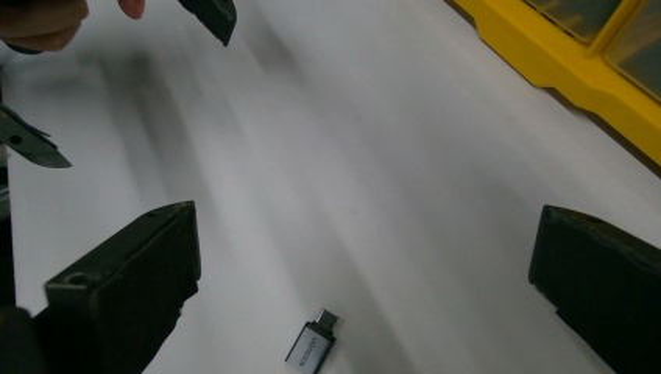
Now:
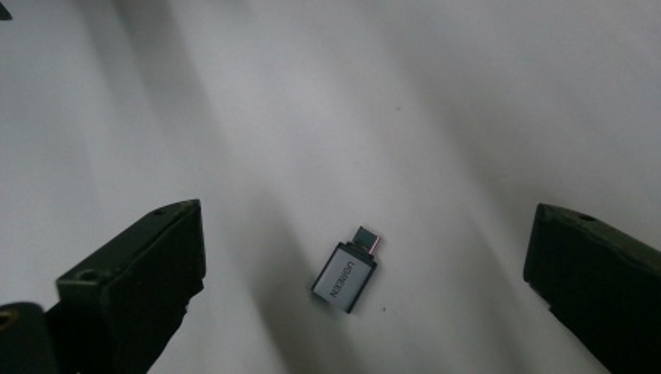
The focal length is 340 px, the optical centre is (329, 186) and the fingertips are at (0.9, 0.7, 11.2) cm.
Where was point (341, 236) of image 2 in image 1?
[308, 316]
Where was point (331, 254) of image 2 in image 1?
[300, 331]
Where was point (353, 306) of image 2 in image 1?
[317, 372]
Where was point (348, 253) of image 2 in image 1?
[313, 330]
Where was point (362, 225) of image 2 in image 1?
[326, 307]
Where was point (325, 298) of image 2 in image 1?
[295, 367]
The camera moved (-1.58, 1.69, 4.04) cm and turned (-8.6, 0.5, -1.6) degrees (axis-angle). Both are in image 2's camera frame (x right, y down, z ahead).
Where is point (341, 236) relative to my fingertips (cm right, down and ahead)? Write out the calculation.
Same point in image 1: (308, 316)
Lens distortion: small
With the camera's turn undone = (308, 316) rotated by (8.6, -0.5, 1.6) degrees = (303, 260)
Disparity in x = 303 - 341 = -38 px
Pixels from centre = 303 - 329 = -26 px
Depth = (focal length * move right - pixels from centre * move ahead) / disparity = (340 * (-1.58) - (-26) * 4.04) / (-38) = (-537.2 - (-105.04)) / (-38) = -432.16 / (-38) = 11.4 cm
Right of the camera = (x - centre x) * depth / focal length = (341 - 329) * 11.4 / 340 = 0.4 cm
Down from the camera = (y - centre y) * depth / focal length = (236 - 186) * 11.4 / 340 = 1.7 cm
Offset = (right, down, depth) - fingertips = (0.4, 1.7, 11.4) - (0.9, 0.7, 11.2) = (-0.5, 1.0, 0.2) cm
If I closed now, would that point be between the fingertips? maybe
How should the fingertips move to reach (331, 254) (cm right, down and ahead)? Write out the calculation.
Same point in image 1: (300, 331)
Lens distortion: small
With the camera's turn undone = (300, 331) rotated by (8.6, -0.5, 1.6) degrees = (295, 273)
Disparity in x = 295 - 331 = -36 px
Pixels from centre = 295 - 329 = -34 px
Depth = (focal length * move right - pixels from centre * move ahead) / disparity = (340 * (-1.58) - (-34) * 4.04) / (-36) = (-537.2 - (-137.36)) / (-36) = -399.84 / (-36) = 11.1 cm
Right of the camera = (x - centre x) * depth / focal length = (331 - 329) * 11.1 / 340 = 0.1 cm
Down from the camera = (y - centre y) * depth / focal length = (254 - 186) * 11.1 / 340 = 2.2 cm
Offset = (right, down, depth) - fingertips = (0.1, 2.2, 11.1) - (0.9, 0.7, 11.2) = (-0.8, 1.5, -0.1) cm
If I closed now, would that point be between the fingertips? maybe
